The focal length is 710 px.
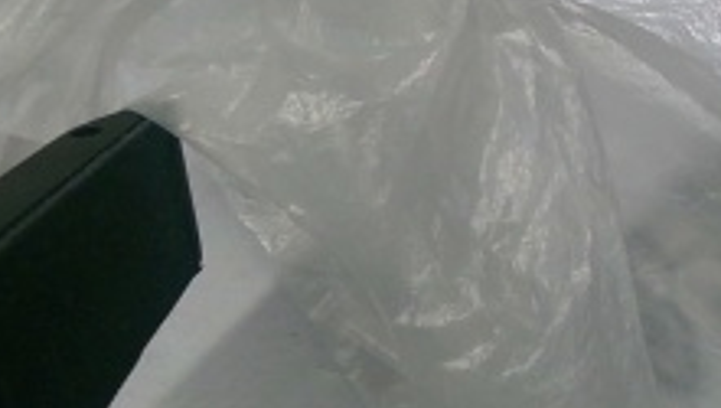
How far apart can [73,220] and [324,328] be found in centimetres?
6.5

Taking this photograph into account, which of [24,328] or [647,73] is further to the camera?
[647,73]

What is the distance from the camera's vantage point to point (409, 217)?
13.6cm

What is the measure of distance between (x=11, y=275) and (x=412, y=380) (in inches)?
2.62

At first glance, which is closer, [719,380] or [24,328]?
[24,328]

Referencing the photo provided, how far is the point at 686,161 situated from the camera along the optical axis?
0.14 meters

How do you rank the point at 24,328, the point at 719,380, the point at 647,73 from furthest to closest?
the point at 647,73 → the point at 719,380 → the point at 24,328

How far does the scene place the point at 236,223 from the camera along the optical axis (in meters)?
0.15

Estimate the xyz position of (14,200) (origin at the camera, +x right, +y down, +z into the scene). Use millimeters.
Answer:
(-33, -1, 75)

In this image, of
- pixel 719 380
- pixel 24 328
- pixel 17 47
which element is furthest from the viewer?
pixel 17 47

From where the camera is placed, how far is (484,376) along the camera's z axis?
11.2 centimetres

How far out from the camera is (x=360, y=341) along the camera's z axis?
129 millimetres

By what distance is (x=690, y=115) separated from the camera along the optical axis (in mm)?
145

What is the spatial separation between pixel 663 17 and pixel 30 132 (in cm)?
15.4

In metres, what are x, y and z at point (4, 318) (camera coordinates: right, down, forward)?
(-0.030, 0.010, 0.068)

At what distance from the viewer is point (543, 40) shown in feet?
0.53

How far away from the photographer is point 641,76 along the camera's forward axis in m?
0.15

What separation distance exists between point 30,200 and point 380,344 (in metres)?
0.07

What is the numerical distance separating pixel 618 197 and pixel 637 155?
0.01m

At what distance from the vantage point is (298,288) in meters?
0.14

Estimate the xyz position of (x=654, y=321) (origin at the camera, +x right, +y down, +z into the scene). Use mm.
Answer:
(49, 20, 113)

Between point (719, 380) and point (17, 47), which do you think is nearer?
point (719, 380)
